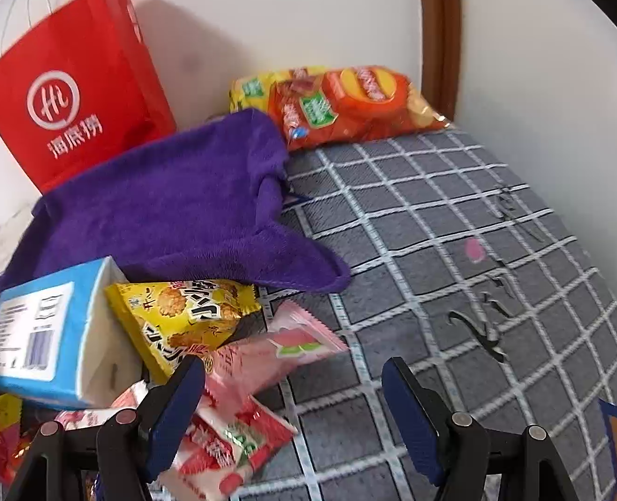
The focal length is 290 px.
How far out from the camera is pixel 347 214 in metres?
0.224

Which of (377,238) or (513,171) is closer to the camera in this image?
(377,238)

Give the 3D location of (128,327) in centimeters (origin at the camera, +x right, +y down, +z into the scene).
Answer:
(-10.6, 4.3, 14.0)

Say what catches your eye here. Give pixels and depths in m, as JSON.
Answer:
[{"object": "grey checked sheet", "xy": [427, 229], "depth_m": 0.207}]

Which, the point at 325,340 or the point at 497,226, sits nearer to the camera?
the point at 325,340

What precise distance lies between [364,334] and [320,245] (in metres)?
0.066

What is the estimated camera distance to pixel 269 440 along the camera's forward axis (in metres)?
0.116

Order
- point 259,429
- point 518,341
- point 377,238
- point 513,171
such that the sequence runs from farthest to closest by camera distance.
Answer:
1. point 513,171
2. point 377,238
3. point 518,341
4. point 259,429

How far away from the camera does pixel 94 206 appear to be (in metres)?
0.287

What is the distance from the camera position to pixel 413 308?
6.49 inches

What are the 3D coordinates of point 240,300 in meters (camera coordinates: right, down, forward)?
(-0.037, 0.027, 0.150)

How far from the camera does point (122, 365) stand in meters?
0.133

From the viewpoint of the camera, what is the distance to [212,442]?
0.366 feet

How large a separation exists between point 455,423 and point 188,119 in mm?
511

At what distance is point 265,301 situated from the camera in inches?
7.18

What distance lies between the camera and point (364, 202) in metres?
0.231

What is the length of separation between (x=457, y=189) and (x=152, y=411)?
27.8cm

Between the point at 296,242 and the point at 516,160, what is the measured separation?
0.431m
